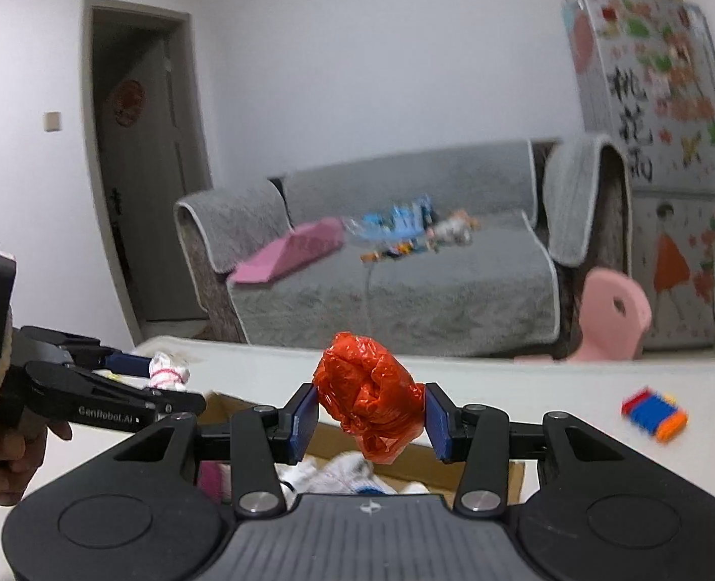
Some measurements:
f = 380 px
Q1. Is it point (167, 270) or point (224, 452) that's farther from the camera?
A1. point (167, 270)

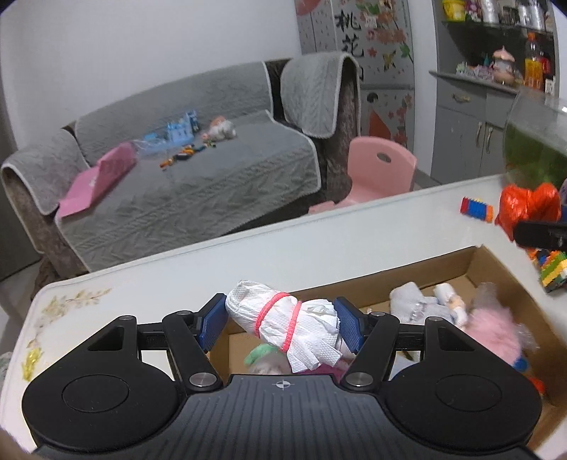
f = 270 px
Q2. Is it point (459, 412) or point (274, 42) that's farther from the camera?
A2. point (274, 42)

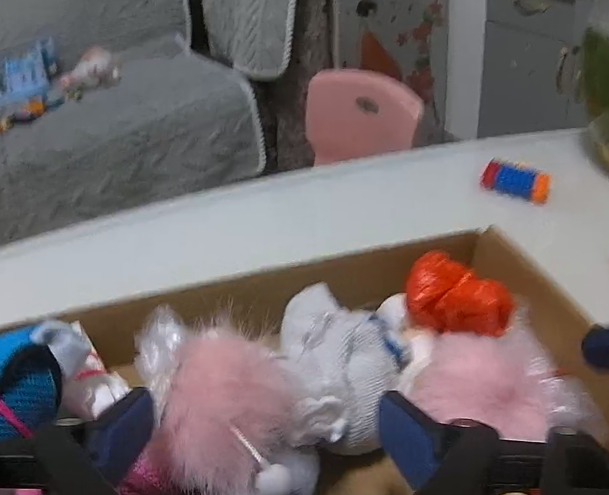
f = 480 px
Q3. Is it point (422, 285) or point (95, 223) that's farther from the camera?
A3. point (95, 223)

